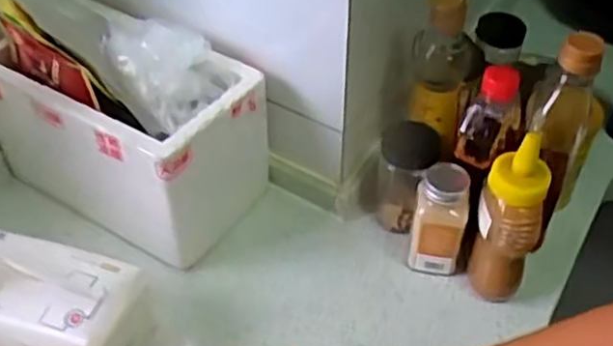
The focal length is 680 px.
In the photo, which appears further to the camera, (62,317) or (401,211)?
(401,211)

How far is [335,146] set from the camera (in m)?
0.697

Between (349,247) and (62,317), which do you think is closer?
(62,317)

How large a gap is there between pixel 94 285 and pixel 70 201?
0.629 ft

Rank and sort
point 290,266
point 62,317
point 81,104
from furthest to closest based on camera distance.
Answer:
point 290,266 → point 81,104 → point 62,317

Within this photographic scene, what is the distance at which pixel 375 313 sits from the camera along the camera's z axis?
0.652 m

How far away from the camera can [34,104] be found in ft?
2.068

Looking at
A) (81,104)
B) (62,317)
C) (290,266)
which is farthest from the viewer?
(290,266)

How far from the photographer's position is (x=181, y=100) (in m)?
0.631

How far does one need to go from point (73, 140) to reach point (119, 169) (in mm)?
54

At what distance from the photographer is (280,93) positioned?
2.260ft

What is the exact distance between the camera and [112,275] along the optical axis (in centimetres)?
58.0

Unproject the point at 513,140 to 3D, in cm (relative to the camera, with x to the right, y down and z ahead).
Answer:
(21.3, -3.3, 68.8)

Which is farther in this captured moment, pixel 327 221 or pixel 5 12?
pixel 327 221

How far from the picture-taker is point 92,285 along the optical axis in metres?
0.568

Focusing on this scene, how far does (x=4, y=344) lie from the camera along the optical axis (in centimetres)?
56.9

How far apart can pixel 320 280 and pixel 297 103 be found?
17.9 cm

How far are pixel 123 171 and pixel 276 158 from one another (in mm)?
184

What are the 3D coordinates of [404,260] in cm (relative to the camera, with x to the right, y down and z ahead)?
(10.0, 9.0, 69.2)

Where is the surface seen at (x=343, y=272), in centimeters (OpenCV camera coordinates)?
(3.7, 9.9, 68.2)

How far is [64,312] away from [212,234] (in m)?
0.179

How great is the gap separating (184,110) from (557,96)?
342mm

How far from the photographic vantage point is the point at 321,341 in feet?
2.076
